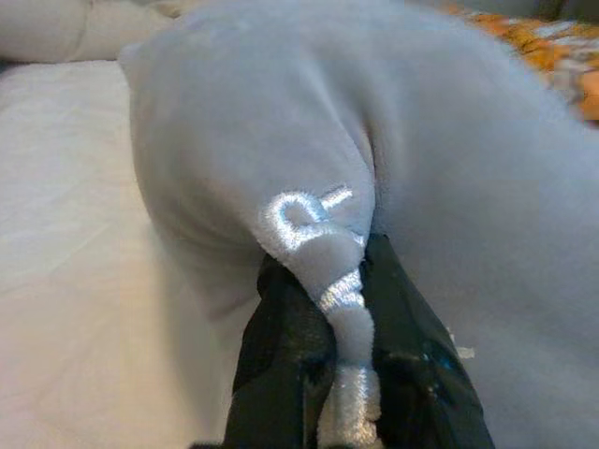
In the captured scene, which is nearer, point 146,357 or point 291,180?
point 291,180

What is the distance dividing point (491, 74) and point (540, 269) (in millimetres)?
57

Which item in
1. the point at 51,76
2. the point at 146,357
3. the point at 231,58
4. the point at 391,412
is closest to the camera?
the point at 391,412

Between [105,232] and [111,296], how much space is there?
0.104 m

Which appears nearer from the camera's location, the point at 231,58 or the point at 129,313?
the point at 231,58

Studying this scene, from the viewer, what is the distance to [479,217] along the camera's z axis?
0.312 ft

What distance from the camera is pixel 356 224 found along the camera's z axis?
0.078 metres

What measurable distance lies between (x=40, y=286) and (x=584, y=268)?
417 mm

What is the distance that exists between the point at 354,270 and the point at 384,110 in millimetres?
52

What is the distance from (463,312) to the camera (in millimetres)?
90

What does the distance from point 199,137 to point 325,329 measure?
0.181 feet

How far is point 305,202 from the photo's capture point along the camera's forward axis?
0.075m

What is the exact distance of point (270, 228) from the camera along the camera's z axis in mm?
72

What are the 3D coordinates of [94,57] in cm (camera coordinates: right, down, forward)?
(-48.1, -39.3, 88.9)

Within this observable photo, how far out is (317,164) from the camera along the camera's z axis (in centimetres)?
8.2

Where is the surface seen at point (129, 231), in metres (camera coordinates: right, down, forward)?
(-0.191, 0.006, 0.426)

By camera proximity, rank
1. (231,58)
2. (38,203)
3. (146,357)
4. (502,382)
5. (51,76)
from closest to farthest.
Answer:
(502,382)
(231,58)
(146,357)
(38,203)
(51,76)

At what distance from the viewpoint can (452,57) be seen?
11.0cm

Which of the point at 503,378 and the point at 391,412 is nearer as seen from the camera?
the point at 391,412

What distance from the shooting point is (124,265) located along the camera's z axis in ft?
1.258

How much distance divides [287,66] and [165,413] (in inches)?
10.08

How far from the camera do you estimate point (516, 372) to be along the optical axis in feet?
0.267

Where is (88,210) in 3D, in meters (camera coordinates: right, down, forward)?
(-0.255, -0.018, 0.457)
